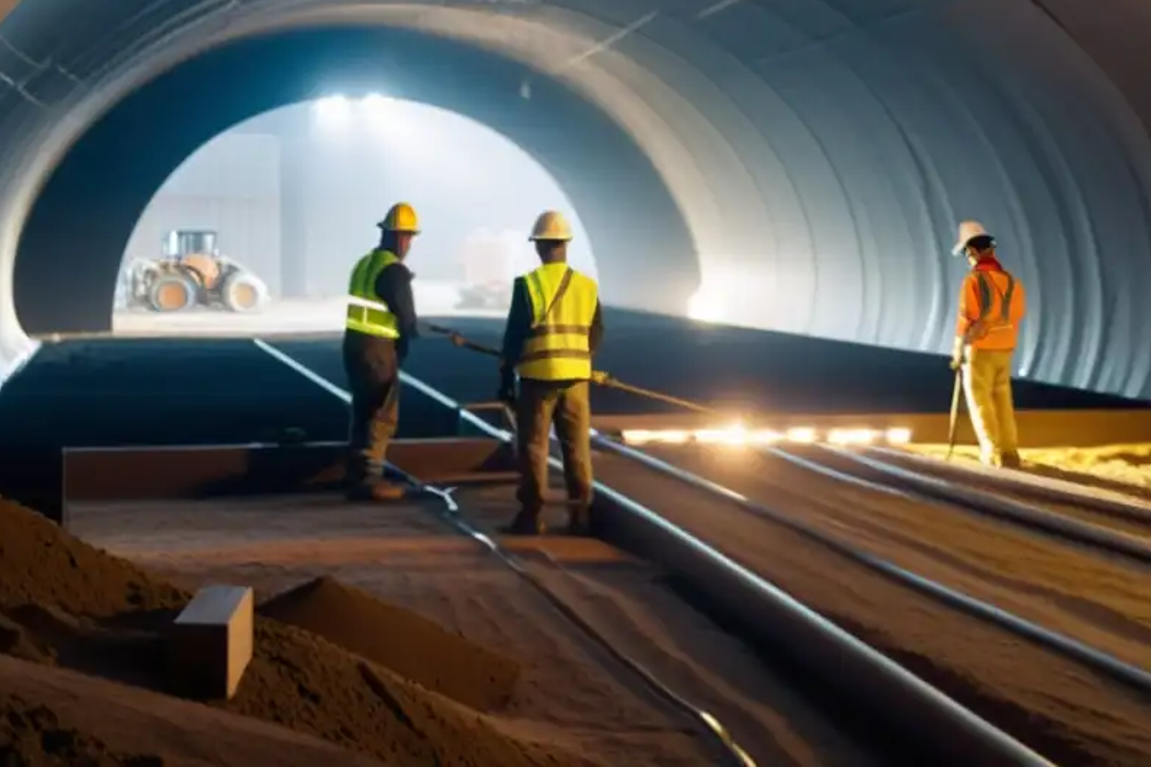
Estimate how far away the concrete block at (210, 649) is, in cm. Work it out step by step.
Edge pixels: (210, 584), (210, 699)
Real span: about 31.6 cm
Span in the image = 699 - 584 = 115 px
Focal length: about 1810 px
Depth = focal length * real span / span in the image = 1810 * 31.6 / 115 = 497.4 cm
